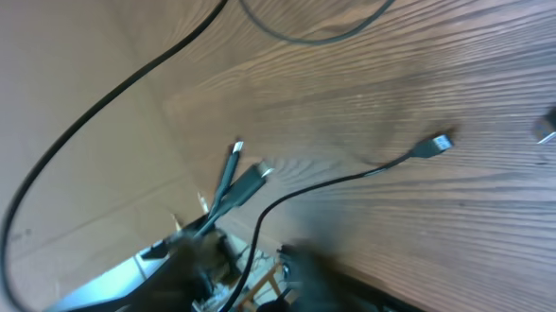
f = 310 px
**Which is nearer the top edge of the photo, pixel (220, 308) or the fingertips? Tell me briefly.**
The fingertips are nearer the top of the photo than pixel (220, 308).

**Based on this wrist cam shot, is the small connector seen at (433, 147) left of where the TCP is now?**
No

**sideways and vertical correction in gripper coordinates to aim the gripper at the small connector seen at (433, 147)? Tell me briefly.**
Shift 16.3 centimetres right and 4.8 centimetres down.

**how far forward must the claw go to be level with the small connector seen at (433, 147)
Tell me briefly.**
Close to 17.6 centimetres.

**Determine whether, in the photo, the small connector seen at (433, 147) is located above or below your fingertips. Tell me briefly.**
The small connector seen at (433, 147) appears above the fingertips in the photo.

